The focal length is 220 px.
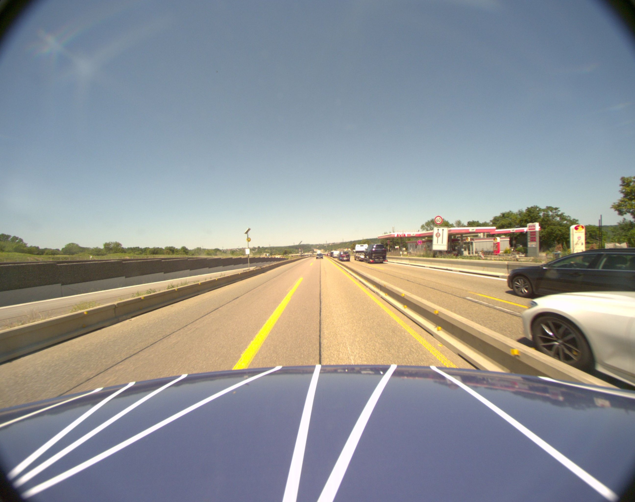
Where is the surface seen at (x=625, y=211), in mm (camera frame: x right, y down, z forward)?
(28800, -3972, 20927)

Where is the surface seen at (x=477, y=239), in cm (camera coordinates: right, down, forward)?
(3192, -278, 4472)

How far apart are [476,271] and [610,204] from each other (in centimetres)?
2214

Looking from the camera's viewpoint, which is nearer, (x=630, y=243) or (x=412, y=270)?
(x=412, y=270)

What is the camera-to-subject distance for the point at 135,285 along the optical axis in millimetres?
38395

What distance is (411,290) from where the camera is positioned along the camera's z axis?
910 centimetres

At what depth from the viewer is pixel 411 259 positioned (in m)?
22.3

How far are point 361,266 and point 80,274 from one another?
4277 centimetres

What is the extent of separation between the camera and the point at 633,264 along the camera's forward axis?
4561 mm

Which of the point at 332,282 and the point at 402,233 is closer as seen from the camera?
the point at 332,282

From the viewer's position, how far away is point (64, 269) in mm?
32362

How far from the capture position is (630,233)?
40591 millimetres

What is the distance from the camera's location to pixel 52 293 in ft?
100

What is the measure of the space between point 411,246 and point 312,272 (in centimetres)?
6359

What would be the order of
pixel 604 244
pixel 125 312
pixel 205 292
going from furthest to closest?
pixel 604 244, pixel 205 292, pixel 125 312

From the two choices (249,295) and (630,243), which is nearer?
(249,295)

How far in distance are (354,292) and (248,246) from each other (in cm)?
1103

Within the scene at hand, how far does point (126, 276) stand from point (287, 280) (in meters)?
44.6

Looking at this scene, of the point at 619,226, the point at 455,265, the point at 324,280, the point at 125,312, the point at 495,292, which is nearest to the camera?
the point at 125,312

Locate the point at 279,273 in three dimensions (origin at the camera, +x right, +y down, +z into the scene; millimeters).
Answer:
(-3343, 1659, 18930)

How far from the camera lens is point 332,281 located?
12.2 meters

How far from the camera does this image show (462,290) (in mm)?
8806

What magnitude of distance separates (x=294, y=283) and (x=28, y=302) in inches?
1528
